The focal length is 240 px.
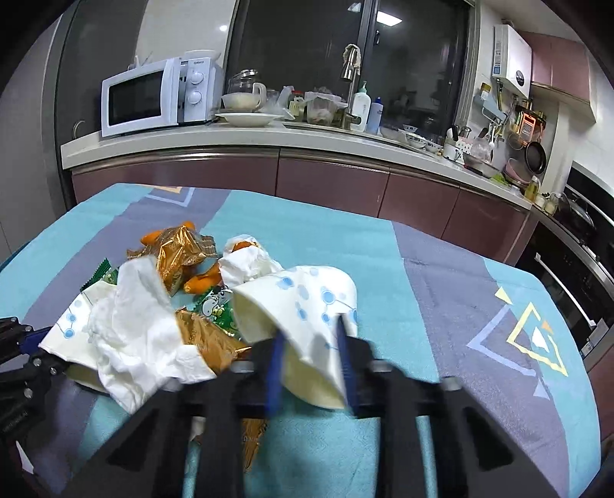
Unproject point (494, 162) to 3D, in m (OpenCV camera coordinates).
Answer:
(1.444, -0.795, 1.276)

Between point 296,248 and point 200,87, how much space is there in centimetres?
71.5

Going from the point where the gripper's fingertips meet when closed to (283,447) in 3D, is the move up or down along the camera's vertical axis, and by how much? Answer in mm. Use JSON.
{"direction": "down", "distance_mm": 67}

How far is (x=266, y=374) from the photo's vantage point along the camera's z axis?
3.07 inches

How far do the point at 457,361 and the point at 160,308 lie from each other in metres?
0.216

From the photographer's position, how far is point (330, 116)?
0.948 meters

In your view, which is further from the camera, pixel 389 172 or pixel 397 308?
pixel 389 172

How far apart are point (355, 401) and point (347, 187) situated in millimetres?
662

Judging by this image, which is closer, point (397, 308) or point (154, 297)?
point (154, 297)

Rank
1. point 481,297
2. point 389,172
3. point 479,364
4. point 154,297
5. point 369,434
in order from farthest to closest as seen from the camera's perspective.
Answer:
point 389,172, point 481,297, point 479,364, point 369,434, point 154,297

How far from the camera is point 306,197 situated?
0.658 meters

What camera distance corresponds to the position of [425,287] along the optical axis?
0.234 m

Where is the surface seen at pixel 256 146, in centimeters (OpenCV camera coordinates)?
(-14.0, -31.6, 56.4)

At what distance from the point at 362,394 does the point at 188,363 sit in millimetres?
69

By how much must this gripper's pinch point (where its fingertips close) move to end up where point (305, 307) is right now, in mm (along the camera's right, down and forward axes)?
(-3, -14, -8)

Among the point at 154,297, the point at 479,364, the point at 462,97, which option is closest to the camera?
the point at 154,297

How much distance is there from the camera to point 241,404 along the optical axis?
0.208 ft

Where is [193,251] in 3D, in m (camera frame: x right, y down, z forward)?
(-0.097, -0.011, 0.181)

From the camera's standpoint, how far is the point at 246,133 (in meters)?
0.531

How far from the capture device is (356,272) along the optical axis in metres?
0.239

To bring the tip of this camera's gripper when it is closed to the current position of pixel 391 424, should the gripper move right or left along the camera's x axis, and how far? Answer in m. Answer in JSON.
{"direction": "right", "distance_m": 0.021}

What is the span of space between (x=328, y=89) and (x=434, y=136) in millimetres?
773

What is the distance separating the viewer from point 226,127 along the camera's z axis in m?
0.572

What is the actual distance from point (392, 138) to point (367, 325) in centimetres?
121.8

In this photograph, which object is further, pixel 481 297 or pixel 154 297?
pixel 481 297

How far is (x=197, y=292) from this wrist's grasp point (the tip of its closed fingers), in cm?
10.5

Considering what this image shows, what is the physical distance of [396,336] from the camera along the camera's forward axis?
0.585 ft
